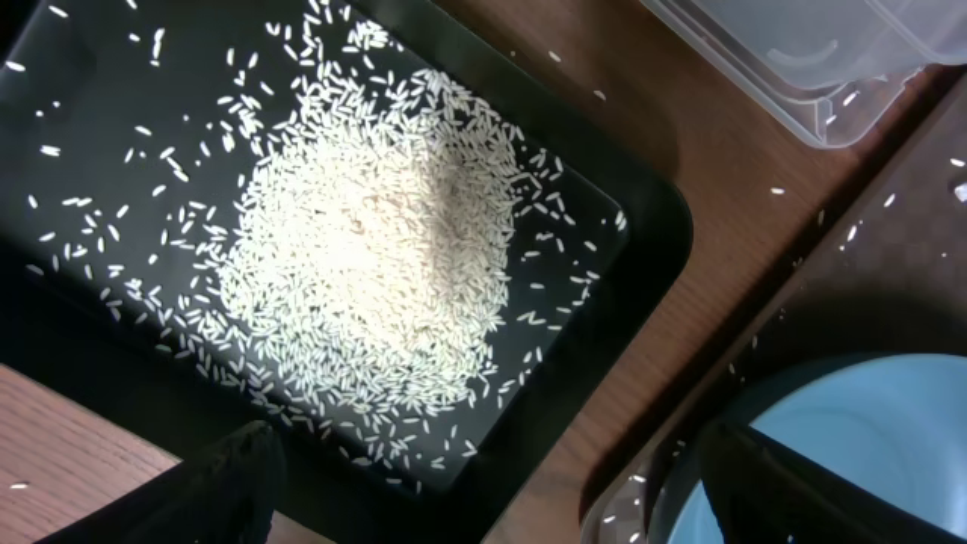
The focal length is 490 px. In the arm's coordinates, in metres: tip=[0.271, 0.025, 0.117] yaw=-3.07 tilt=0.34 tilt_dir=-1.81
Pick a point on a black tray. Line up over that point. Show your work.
Black tray: at (88, 355)
Going straight down, the gripper lands at: (456, 312)
Gap right in the picture ~ -0.147 m
Gap up in the picture ~ -0.012 m
Picture right, in the arm's axes = (cos(yaw), sin(yaw)) = (cos(-3.07), sin(-3.07)) = (-0.997, -0.072)
Picture up, in the arm's axes = (-sin(yaw), cos(yaw)) = (0.072, -0.997)
Move = gap right * picture right + gap up * picture up = -0.147 * (-0.997, -0.072) + (-0.012) * (0.072, -0.997) = (0.146, 0.023) m
New position = tip + move = (0.271, 0.025) + (0.146, 0.023) = (0.417, 0.048) m
Length of the move = sqrt(0.146**2 + 0.023**2) = 0.148 m
Lined up before the move (within 0.02 m)? 0.148 >= 0.02, so no
